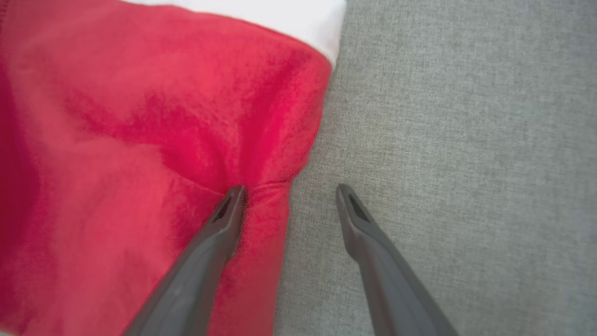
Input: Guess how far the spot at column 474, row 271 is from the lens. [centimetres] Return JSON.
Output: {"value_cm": 8.9}
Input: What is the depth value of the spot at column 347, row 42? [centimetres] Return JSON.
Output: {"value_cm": 11.1}
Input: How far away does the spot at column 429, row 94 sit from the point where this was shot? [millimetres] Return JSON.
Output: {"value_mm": 100}
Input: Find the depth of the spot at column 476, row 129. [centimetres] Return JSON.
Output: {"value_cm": 9.5}
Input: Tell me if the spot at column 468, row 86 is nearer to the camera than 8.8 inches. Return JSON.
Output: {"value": true}
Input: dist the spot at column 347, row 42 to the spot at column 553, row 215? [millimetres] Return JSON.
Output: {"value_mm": 114}
